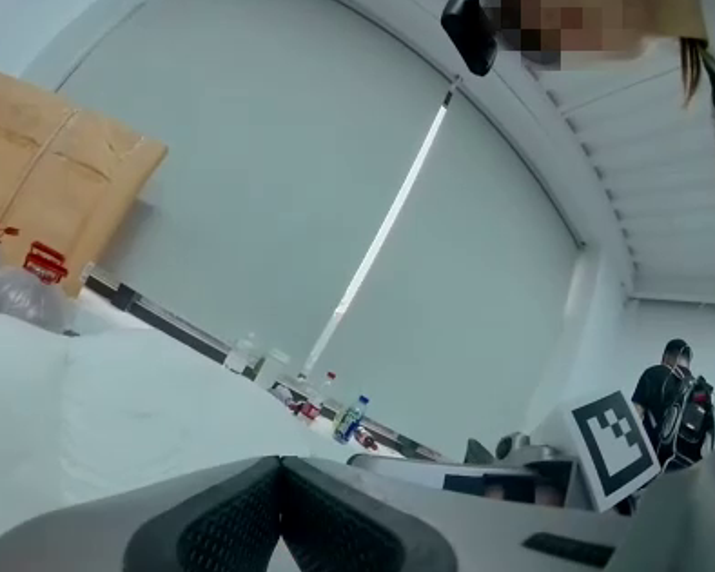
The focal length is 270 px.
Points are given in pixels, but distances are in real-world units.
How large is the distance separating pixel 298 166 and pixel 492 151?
4.841 ft

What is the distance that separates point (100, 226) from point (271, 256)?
0.702 meters

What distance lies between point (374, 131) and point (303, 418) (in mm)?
1488

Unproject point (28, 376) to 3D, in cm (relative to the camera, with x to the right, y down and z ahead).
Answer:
(-41.7, 10.7, 17.7)

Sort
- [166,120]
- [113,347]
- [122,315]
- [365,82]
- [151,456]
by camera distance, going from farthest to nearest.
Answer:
[365,82], [166,120], [122,315], [113,347], [151,456]

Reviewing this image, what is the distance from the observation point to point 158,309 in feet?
3.181

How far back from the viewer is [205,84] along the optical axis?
1068mm

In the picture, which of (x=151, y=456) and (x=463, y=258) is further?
(x=463, y=258)

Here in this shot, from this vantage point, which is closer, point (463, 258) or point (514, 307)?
point (463, 258)

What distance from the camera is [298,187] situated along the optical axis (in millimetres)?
1256

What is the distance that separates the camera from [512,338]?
6.421 feet

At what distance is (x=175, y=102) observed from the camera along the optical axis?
3.274 feet

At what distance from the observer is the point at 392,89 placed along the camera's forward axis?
1.559m

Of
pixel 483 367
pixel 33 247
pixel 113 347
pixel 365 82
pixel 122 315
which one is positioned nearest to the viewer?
pixel 113 347

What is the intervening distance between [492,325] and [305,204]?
1.432 metres

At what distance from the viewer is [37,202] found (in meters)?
0.528

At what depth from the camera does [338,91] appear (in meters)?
1.388

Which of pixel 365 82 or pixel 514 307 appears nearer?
pixel 365 82

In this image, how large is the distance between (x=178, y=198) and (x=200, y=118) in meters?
0.416

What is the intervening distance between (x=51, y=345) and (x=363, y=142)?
1.547 meters

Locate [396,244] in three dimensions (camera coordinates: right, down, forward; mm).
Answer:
(207, -220, 1493)

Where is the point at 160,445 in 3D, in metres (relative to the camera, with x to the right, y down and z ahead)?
(-0.287, 0.242, 0.296)

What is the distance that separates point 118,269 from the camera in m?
0.865
